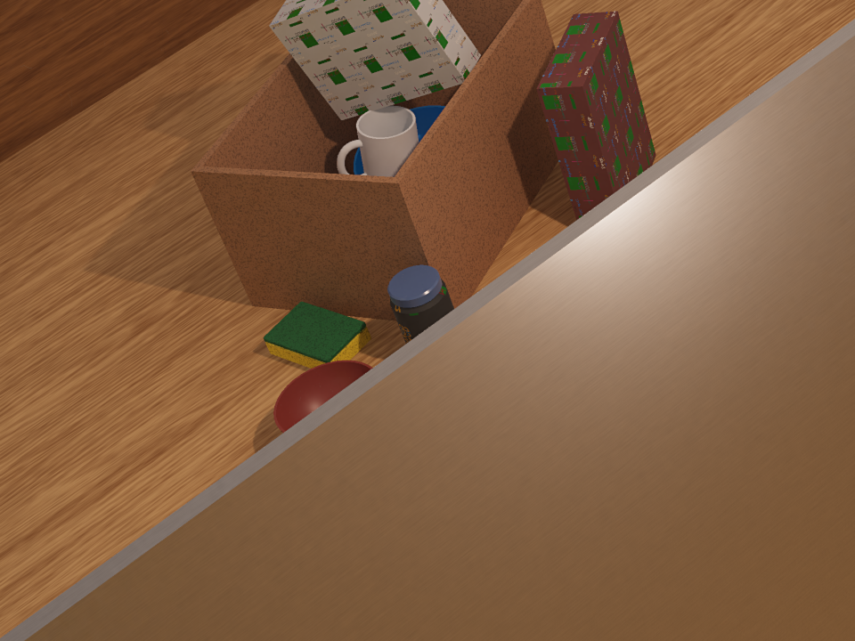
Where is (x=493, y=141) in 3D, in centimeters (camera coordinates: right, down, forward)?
(8.2, -22.2, 229.8)

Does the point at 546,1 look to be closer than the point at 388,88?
No

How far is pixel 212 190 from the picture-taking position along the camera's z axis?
227.8 centimetres

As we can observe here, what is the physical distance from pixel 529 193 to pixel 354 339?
31.9 centimetres

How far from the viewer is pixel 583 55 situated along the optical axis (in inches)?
86.89

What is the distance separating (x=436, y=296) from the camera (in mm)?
2157

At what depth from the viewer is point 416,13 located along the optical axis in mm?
2242

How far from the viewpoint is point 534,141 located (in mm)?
2390

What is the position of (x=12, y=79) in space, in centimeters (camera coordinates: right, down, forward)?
(-63.7, -37.0, 285.3)

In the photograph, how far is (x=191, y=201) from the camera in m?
2.64

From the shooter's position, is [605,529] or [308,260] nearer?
[605,529]

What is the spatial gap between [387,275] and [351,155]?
361 mm

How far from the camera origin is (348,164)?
100.27 inches

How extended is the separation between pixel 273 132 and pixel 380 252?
279 millimetres

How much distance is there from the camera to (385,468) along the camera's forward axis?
5.332 feet

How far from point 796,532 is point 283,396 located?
23.80 inches

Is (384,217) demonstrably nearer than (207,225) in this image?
Yes
